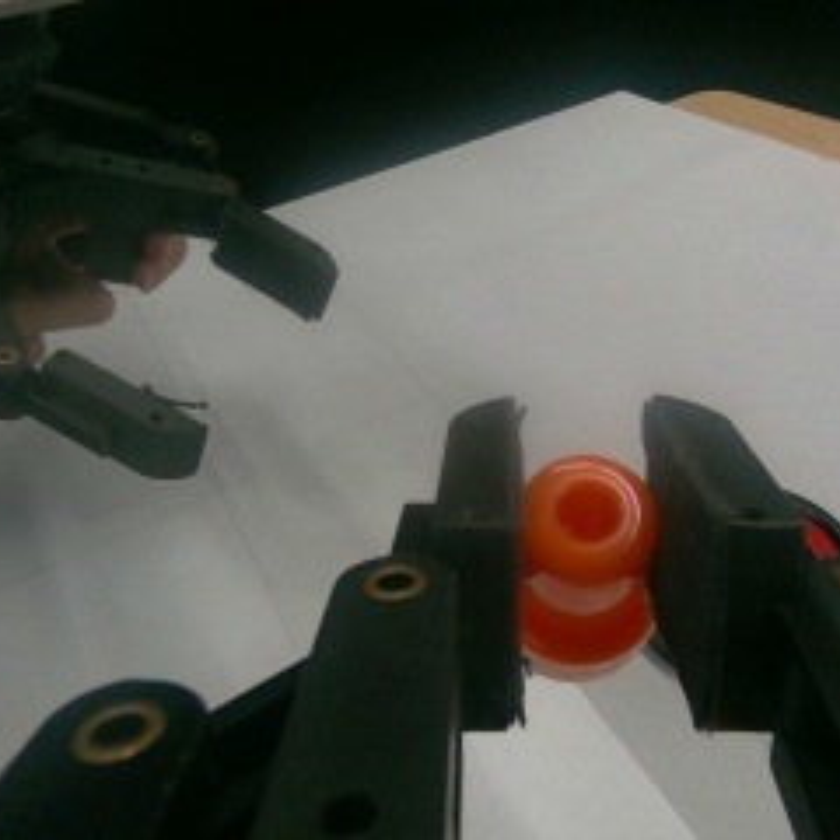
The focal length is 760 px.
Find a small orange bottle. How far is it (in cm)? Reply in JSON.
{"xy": [586, 498], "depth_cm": 9.3}
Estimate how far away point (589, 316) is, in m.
0.355
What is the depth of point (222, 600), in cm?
25.0
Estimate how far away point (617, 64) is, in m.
0.748
